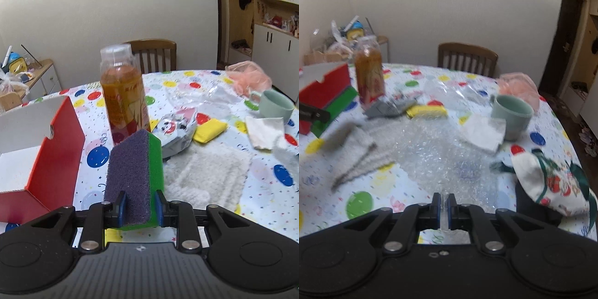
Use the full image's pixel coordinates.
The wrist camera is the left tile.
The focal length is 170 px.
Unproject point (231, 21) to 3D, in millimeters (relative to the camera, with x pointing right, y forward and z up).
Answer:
(1411, 2057, 2160)

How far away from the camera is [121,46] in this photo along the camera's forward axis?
0.20 m

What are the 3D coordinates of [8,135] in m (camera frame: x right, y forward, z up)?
(-0.337, 0.309, 0.037)

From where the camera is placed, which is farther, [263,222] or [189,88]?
[189,88]

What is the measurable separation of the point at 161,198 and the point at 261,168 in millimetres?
238

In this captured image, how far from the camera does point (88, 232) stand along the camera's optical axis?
6.5 cm

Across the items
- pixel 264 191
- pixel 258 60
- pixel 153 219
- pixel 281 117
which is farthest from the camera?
pixel 258 60

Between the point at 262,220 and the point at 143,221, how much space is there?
19.2 cm

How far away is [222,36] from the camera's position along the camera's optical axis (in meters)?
2.38

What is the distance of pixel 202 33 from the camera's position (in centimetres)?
104.4

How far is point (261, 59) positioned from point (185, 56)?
1.55 meters

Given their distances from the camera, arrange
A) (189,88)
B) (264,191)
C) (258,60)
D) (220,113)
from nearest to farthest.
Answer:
(264,191)
(220,113)
(189,88)
(258,60)

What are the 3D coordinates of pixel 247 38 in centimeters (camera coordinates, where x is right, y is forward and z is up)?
(169.6, 212.5, 190.3)

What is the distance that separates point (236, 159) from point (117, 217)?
0.25 m

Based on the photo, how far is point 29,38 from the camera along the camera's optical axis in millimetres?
776

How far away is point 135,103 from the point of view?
242 millimetres

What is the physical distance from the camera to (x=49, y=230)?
59 millimetres

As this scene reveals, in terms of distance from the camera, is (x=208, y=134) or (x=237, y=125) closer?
(x=208, y=134)

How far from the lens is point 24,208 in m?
0.17

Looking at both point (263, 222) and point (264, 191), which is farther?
point (264, 191)

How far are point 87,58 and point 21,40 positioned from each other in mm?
536

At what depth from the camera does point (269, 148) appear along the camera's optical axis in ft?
0.91

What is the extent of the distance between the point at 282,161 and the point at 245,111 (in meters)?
0.17
